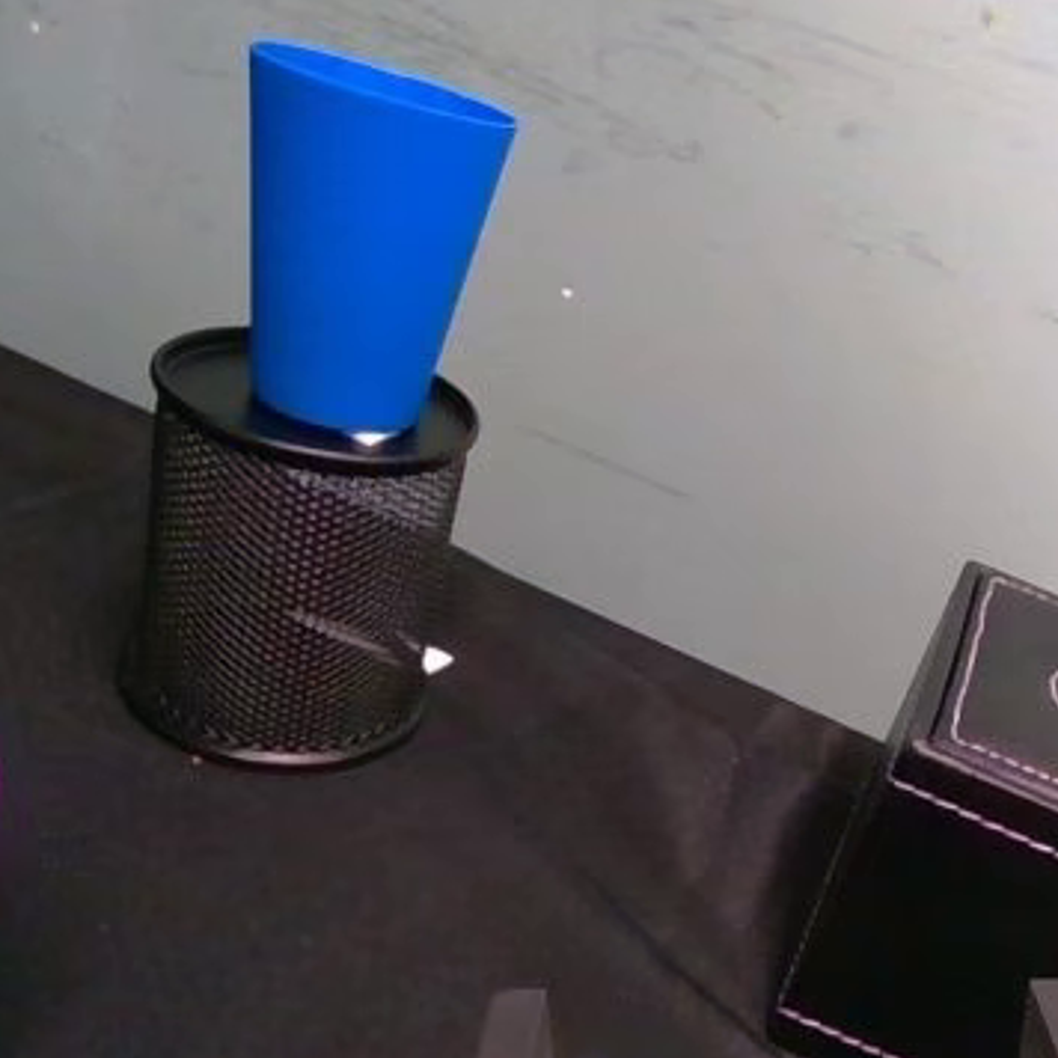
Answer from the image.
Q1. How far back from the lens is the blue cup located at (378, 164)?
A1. 25.8 cm

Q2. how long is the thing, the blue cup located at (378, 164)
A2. 9.1 cm

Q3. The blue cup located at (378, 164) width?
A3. 4.9 cm

